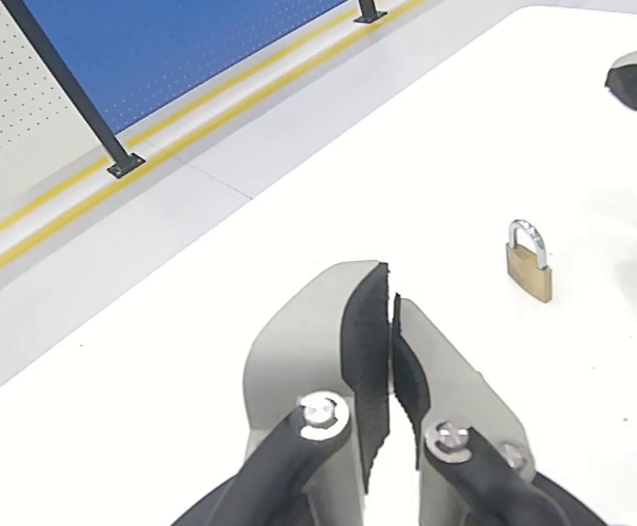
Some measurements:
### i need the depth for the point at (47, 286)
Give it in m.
About 1.78 metres from the camera.

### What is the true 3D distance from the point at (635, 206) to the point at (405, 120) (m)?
I get 0.29 metres.

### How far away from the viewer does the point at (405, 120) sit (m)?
Estimated at 0.60 metres.

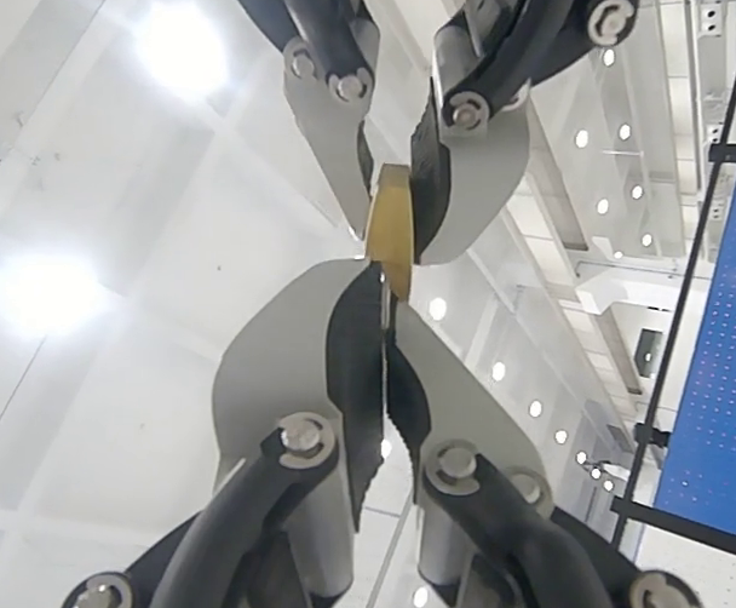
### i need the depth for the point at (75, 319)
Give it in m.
About 7.73 metres from the camera.

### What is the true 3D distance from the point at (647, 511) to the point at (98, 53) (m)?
I get 7.86 metres.

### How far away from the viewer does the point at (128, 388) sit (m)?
Estimated at 8.39 metres.

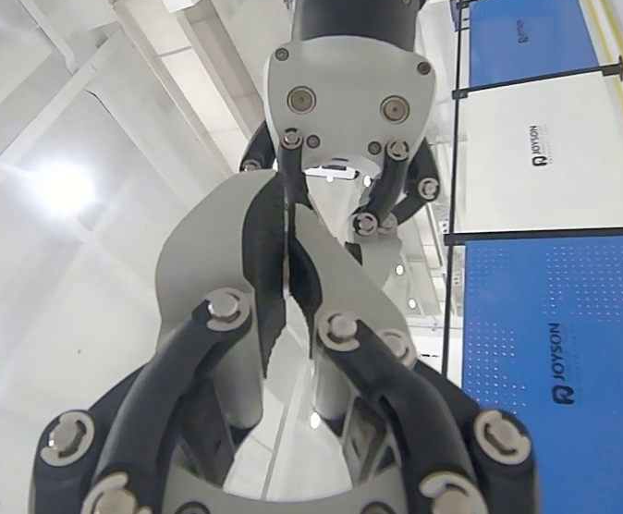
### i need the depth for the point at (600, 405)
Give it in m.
About 1.94 metres from the camera.

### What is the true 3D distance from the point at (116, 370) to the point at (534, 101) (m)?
I get 8.45 metres.

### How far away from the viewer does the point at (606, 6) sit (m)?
Estimated at 3.25 metres.

